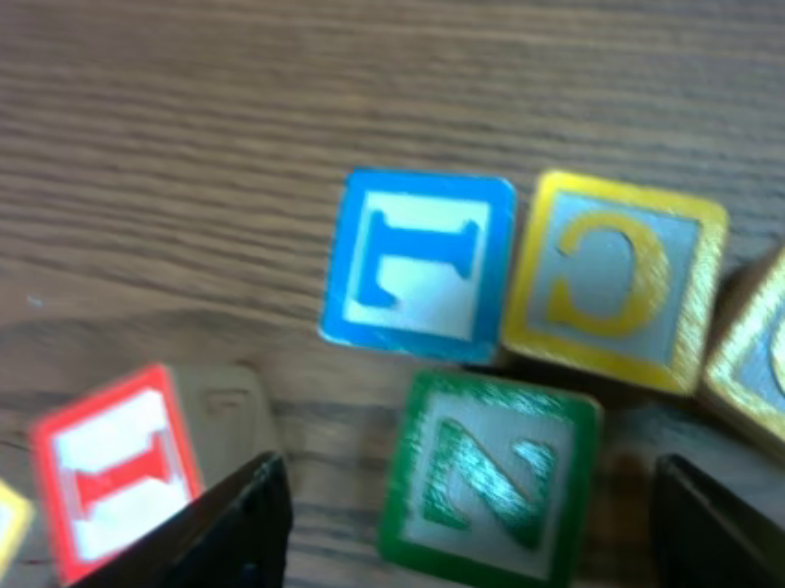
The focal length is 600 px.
Does hugging the left side of the frame give more or less clearance from the yellow-edged block at (612, 288) than hugging the right side? -> more
To move the yellow-edged block at (612, 288) closer to the middle of the picture, which way would it have to go, right or left? -> left
